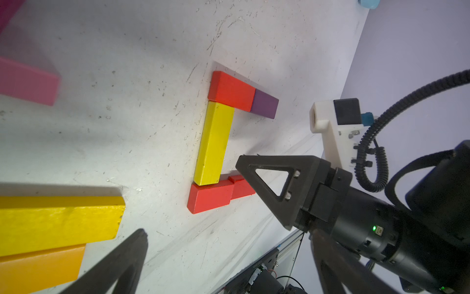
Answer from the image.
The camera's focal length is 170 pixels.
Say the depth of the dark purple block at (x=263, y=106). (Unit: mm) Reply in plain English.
The camera is separated from the dark purple block at (x=263, y=106) by 229 millimeters.
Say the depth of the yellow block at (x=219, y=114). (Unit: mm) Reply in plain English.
The camera is separated from the yellow block at (x=219, y=114) by 180 millimeters.
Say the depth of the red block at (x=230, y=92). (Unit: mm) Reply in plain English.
The camera is separated from the red block at (x=230, y=92) by 182 millimeters.
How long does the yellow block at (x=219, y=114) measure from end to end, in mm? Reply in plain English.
At its longest, the yellow block at (x=219, y=114) measures roughly 88 millimeters.
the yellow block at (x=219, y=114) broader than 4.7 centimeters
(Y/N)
N
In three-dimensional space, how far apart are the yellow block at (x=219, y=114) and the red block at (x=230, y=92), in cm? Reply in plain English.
The yellow block at (x=219, y=114) and the red block at (x=230, y=92) sit about 2.7 centimeters from each other.
